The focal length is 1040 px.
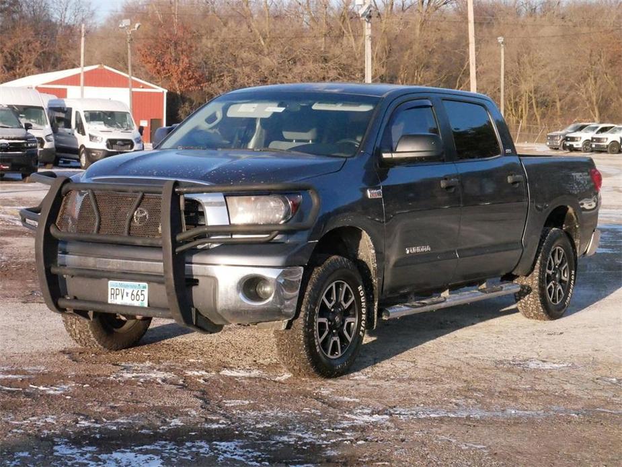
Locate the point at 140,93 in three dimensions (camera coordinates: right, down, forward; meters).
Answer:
(-11.05, -9.06, 67.38)

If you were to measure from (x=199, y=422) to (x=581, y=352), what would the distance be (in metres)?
3.46

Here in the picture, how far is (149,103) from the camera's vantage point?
2670 inches

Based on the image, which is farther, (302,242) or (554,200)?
(554,200)

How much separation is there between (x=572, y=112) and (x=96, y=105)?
176 ft

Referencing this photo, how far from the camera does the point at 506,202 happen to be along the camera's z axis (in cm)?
831

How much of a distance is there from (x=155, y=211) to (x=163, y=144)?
1737 mm

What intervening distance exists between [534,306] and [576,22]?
243ft

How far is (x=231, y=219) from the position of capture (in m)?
6.04

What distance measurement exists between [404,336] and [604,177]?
24850 mm

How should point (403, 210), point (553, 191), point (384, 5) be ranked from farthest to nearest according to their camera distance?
point (384, 5), point (553, 191), point (403, 210)

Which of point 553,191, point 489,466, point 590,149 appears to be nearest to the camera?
point 489,466

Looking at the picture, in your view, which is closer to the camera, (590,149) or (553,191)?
(553,191)

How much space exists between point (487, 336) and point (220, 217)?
309 centimetres

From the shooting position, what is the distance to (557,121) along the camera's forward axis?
78.3m

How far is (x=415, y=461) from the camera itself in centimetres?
488

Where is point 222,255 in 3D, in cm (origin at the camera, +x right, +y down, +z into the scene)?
(-51, 13, 597)

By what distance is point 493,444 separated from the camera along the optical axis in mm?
5223

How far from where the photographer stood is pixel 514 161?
28.2 feet

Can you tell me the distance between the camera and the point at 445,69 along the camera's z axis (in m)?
76.1

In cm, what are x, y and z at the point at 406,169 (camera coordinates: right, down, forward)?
(66, -45, 721)

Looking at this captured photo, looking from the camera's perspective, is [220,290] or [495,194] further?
[495,194]

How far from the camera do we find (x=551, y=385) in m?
6.61
